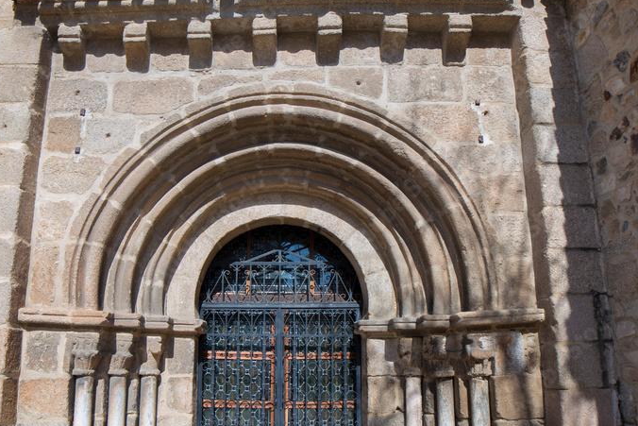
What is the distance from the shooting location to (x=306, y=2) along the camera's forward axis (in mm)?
3732

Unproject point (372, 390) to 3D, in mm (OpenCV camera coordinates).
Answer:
(402, 1357, 3666)

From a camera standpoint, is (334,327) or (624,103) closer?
(624,103)

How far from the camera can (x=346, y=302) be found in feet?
13.3

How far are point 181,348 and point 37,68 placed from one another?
2.39 m

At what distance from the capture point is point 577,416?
310cm

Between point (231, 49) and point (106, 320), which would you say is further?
point (231, 49)

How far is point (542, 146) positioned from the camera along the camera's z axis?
3.56 m

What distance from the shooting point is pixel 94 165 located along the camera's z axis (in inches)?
141

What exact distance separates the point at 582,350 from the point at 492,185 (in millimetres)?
1260

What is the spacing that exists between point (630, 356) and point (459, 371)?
105 cm

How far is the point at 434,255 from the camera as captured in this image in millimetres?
3652

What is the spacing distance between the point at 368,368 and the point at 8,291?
103 inches

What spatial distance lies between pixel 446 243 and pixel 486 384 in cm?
103

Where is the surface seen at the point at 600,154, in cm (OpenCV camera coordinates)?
(196, -40, 349)

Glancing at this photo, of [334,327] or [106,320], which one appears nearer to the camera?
[106,320]

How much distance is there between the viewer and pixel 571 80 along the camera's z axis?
3734 millimetres

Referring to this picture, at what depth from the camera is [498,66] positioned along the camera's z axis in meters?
3.93

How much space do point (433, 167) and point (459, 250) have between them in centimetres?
64

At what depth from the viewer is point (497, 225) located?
11.7ft

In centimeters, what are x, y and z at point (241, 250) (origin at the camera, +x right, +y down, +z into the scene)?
(-69, 33, 420)
